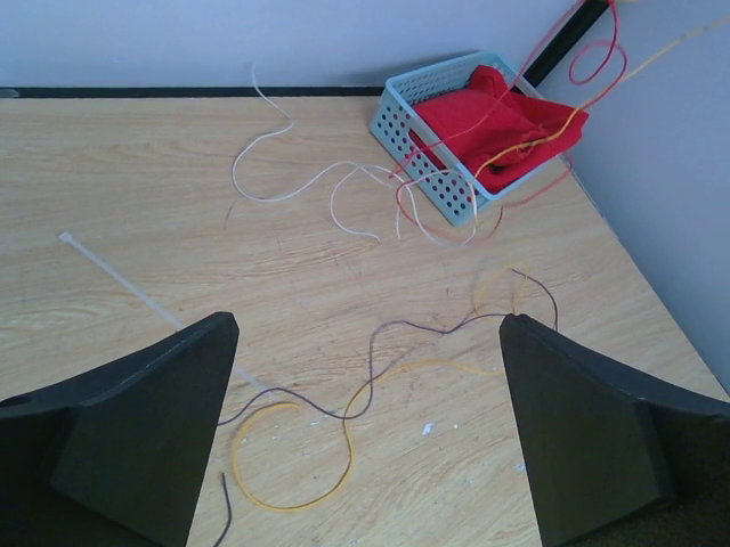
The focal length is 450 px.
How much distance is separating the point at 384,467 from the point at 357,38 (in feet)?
1.80

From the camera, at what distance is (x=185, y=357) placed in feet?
0.36

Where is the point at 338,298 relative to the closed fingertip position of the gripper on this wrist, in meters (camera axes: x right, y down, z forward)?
(-0.023, 0.007, 0.334)

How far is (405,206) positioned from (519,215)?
0.21 m

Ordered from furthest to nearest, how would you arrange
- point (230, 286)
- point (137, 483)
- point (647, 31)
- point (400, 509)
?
1. point (647, 31)
2. point (230, 286)
3. point (400, 509)
4. point (137, 483)

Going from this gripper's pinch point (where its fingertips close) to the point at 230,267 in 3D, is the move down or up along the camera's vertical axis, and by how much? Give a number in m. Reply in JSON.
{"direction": "up", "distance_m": 0.025}

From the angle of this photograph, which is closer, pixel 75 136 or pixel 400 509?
pixel 400 509

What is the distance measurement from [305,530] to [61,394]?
1.119ft

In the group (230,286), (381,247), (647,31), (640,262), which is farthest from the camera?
(640,262)

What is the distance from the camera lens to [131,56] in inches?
19.43

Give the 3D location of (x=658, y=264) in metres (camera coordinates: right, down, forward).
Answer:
(0.526, -0.017, 0.794)

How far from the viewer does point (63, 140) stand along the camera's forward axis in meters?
0.44

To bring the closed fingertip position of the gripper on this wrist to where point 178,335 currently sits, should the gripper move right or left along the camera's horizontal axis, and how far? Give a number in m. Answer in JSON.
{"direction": "left", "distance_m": 0.044}

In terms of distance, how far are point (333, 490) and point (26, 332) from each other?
11.08 inches

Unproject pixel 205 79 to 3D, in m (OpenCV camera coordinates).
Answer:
(-0.203, -0.249, 0.564)

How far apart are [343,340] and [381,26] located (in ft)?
1.46

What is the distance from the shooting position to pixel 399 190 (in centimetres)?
60.3

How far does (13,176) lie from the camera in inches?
15.77

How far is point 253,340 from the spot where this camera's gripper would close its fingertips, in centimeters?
29.4

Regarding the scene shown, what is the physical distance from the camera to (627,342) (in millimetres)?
647

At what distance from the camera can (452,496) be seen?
0.43 meters

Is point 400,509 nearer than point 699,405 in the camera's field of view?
No

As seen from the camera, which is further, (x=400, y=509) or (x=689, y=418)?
(x=400, y=509)

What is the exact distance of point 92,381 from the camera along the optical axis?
8.7cm

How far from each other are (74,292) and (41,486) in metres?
0.37

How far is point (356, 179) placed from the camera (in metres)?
0.58

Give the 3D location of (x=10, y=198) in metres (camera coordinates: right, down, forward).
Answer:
(-0.314, -0.067, 0.391)
